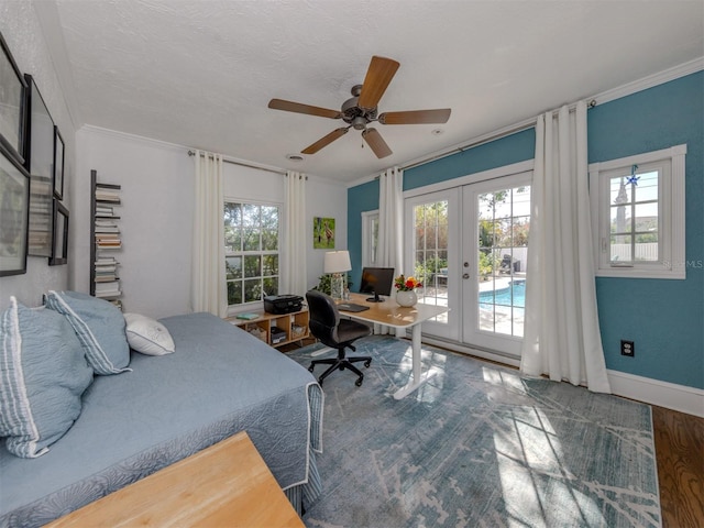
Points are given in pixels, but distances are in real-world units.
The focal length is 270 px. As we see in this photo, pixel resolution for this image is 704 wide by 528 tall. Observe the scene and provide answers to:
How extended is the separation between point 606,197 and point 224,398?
3.08 meters

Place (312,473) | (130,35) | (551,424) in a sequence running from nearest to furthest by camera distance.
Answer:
(312,473), (130,35), (551,424)

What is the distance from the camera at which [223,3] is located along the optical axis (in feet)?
4.53

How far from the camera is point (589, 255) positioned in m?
2.26

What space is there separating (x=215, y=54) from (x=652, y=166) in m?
3.25

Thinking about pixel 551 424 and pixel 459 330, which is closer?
pixel 551 424

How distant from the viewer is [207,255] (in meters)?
3.15

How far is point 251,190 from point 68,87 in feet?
6.00

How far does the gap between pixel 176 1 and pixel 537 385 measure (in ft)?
11.8

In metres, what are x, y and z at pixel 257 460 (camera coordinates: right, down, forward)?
(-0.29, 0.60, 0.83)

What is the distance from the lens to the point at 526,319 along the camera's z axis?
2.61m

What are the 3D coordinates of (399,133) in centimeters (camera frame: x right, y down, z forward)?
(50, -136, 284)

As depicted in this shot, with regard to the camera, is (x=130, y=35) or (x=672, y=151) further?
(x=672, y=151)

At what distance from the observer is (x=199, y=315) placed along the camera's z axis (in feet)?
8.00

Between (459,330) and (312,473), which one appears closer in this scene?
(312,473)

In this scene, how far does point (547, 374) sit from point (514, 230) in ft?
4.68

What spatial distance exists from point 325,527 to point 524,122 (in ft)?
11.2

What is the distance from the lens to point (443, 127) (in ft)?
8.94

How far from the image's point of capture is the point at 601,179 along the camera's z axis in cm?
229

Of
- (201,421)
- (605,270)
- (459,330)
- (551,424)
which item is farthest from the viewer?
(459,330)

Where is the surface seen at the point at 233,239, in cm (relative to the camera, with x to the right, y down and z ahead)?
(-154, -32, 356)

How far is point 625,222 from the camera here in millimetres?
2215

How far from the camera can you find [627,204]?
7.22 feet
